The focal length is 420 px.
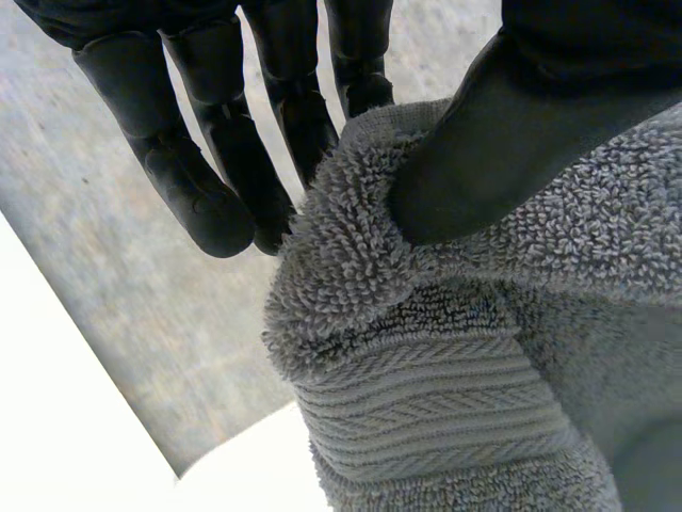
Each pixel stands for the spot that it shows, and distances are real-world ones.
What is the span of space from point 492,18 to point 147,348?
785 millimetres

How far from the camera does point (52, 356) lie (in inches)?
21.70

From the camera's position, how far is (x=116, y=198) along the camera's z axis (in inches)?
24.96

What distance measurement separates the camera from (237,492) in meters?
0.52

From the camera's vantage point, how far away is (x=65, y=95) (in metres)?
0.61

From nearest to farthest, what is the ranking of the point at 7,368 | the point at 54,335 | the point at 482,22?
the point at 7,368
the point at 54,335
the point at 482,22

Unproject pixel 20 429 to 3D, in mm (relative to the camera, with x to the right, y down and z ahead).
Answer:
(-342, 181, 441)

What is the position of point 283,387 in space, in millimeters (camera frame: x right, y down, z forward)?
(-96, 212, 691)

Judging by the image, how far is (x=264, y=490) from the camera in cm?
49.1

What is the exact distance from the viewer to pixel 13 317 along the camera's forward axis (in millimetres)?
537

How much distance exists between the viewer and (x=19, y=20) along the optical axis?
595 mm

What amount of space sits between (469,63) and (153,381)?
0.73 meters

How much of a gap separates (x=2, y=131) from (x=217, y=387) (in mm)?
496

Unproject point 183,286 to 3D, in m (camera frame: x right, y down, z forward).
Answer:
(-0.249, 0.042, 0.657)

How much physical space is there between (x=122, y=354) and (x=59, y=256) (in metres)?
0.18

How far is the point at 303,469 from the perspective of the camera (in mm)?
486

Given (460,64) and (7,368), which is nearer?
(7,368)

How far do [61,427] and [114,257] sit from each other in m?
0.25

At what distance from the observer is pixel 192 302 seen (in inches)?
26.03

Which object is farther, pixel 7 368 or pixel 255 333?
pixel 255 333

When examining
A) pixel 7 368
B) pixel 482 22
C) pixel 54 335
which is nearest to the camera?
pixel 7 368

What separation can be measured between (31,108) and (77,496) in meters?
0.53

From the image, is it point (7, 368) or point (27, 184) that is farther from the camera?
point (27, 184)
